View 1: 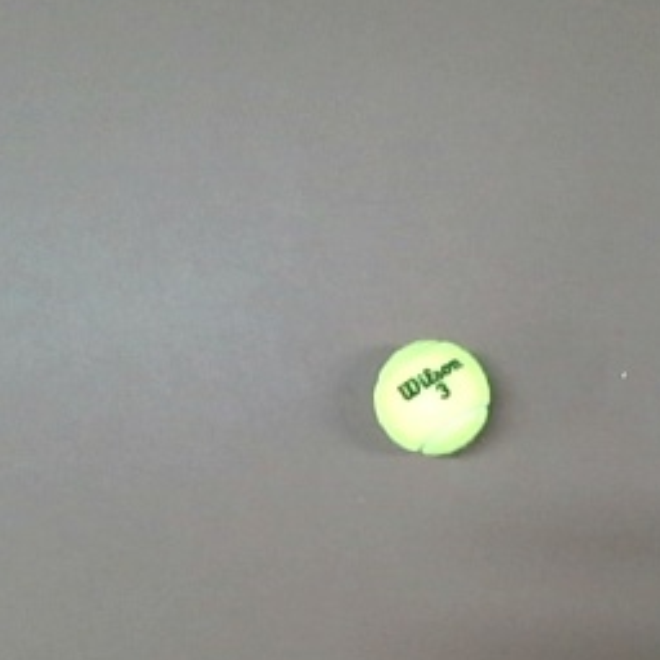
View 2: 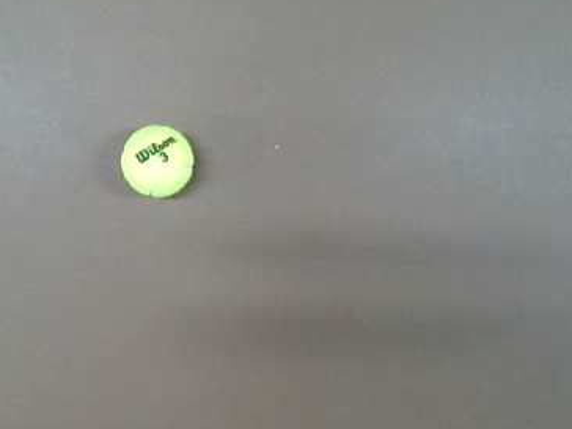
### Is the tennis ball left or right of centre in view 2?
left

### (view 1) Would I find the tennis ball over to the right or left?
right

